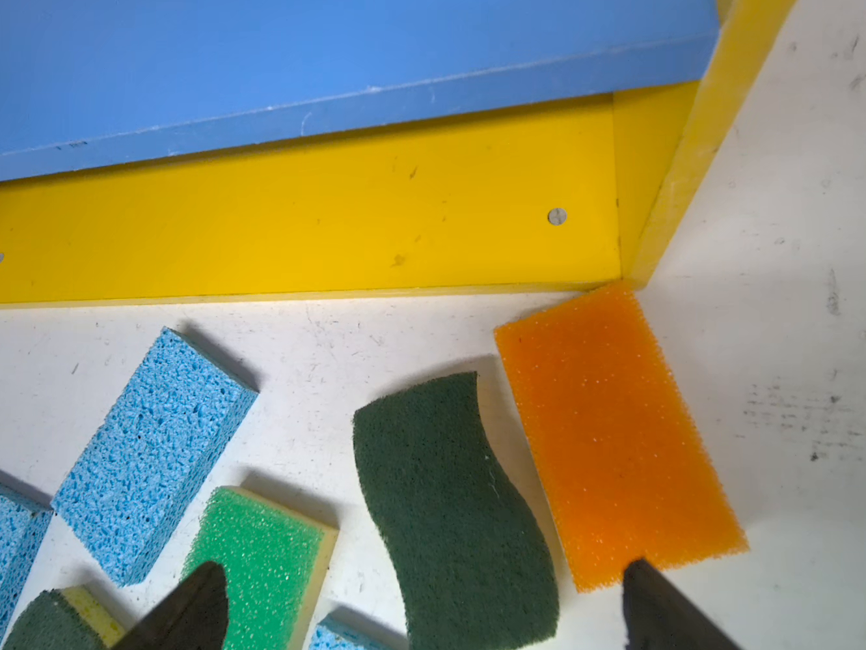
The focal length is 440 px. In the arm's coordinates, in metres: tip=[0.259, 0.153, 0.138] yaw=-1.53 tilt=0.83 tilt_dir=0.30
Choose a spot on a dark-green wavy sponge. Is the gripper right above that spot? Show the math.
Dark-green wavy sponge: pixel (452, 523)
Going straight down, the gripper lands at: (484, 534)
Error right in the picture ≈ -0.014 m
Error up in the picture ≈ 0.004 m
Picture right, in the arm's axes = (cos(yaw), sin(yaw)) = (cos(-1.53), sin(-1.53)) = (0.041, -0.999)
Picture up, in the arm's axes = (-sin(yaw), cos(yaw)) = (0.999, 0.041)
Move = error right · picture right + error up · picture up = -0.014 · (0.041, -0.999) + 0.004 · (0.999, 0.041) = (0.003, 0.014) m
New position = tip + move = (0.259, 0.153) + (0.003, 0.014) = (0.262, 0.167) m
Length of the move = √(0.003² + 0.014²) = 0.014 m
Lined up (within 0.02 m)? 0.014 < 0.02, so yes
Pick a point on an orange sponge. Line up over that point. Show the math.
Orange sponge: pixel (621, 434)
Going straight down, the gripper lands at: (484, 534)
Error right in the picture ≈ 0.062 m
Error up in the picture ≈ 0.038 m
Picture right, in the arm's axes = (cos(yaw), sin(yaw)) = (cos(-1.53), sin(-1.53)) = (0.041, -0.999)
Picture up, in the arm's axes = (-sin(yaw), cos(yaw)) = (0.999, 0.041)
Move = error right · picture right + error up · picture up = 0.062 · (0.041, -0.999) + 0.038 · (0.999, 0.041) = (0.041, -0.060) m
New position = tip + move = (0.259, 0.153) + (0.041, -0.060) = (0.300, 0.093) m
Length of the move = √(0.041² + (-0.060)²) = 0.073 m
Lined up to begin with (within 0.02 m)? 0.073 ≥ 0.02, so no
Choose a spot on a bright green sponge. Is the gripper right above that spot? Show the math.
Bright green sponge: pixel (261, 576)
Going straight down, the gripper lands at: (484, 534)
Error right in the picture ≈ -0.111 m
Error up in the picture ≈ -0.020 m
Picture right, in the arm's axes = (cos(yaw), sin(yaw)) = (cos(-1.53), sin(-1.53)) = (0.041, -0.999)
Picture up, in the arm's axes = (-sin(yaw), cos(yaw)) = (0.999, 0.041)
Move = error right · picture right + error up · picture up = -0.111 · (0.041, -0.999) + (-0.020) · (0.999, 0.041) = (-0.025, 0.110) m
New position = tip + move = (0.259, 0.153) + (-0.025, 0.110) = (0.234, 0.263) m
Length of the move = √((-0.025)² + 0.110²) = 0.113 m
Lined up (within 0.02 m)? 0.113 ≥ 0.02, so no
